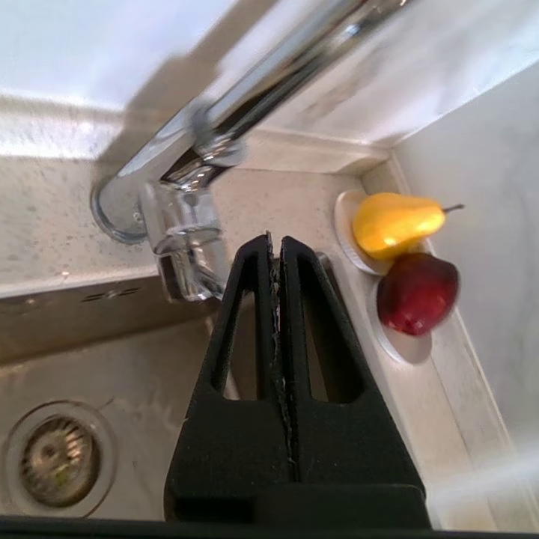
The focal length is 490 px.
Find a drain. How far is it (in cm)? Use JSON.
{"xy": [60, 448], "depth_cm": 47.9}
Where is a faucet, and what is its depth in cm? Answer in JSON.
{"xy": [153, 203], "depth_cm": 30.0}
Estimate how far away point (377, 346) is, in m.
0.498
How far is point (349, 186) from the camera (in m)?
0.577
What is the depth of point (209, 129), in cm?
26.8
